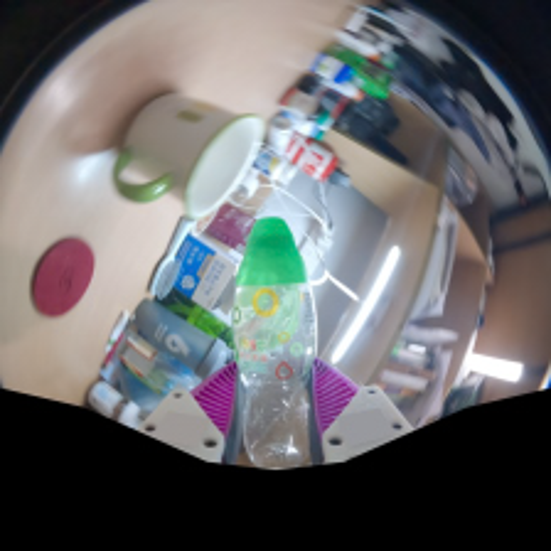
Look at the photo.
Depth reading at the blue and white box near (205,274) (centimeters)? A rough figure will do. about 43 centimetres
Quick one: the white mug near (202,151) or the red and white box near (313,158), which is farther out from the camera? the red and white box
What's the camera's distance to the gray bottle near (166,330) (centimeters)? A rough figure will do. about 36 centimetres
